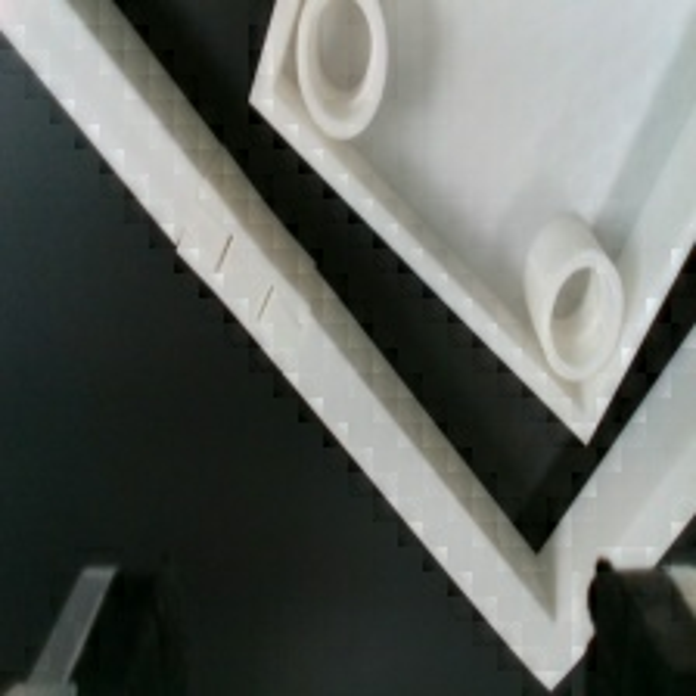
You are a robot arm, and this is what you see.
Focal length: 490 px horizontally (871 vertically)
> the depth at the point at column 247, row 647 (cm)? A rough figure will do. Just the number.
28
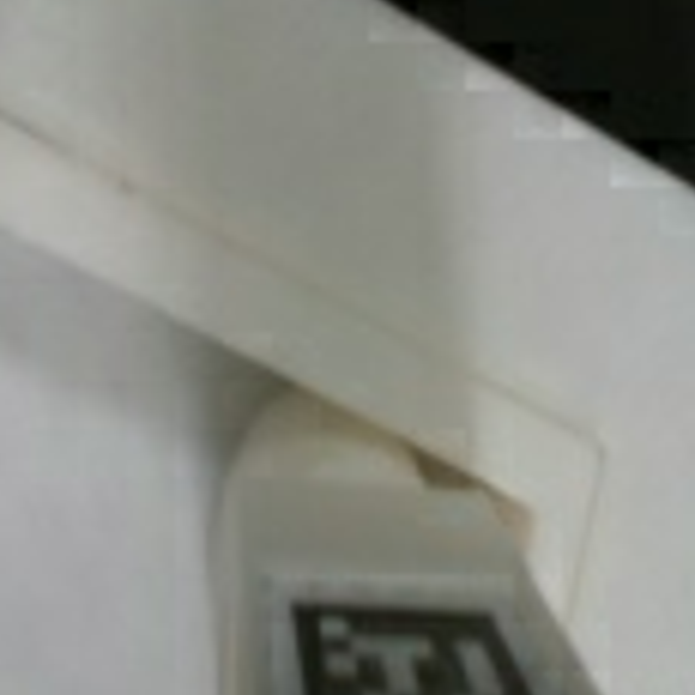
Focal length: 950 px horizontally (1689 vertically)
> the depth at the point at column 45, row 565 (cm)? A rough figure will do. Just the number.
14
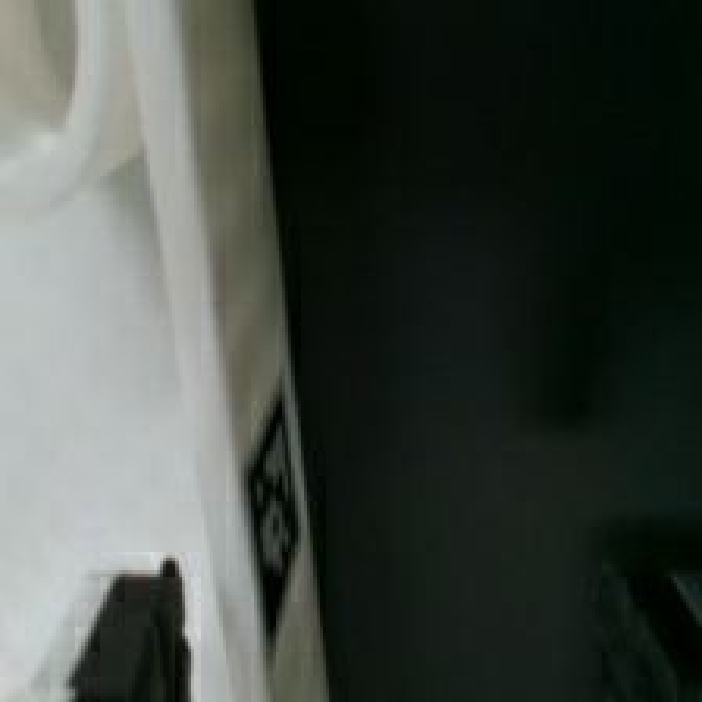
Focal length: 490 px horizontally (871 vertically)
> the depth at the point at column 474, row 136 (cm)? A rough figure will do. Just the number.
9
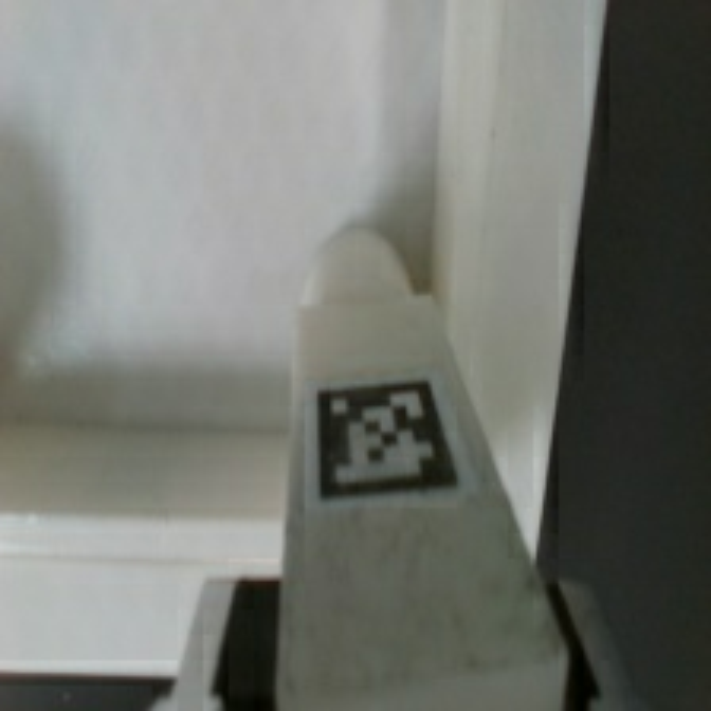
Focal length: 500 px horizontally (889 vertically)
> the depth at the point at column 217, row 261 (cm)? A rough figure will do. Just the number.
13
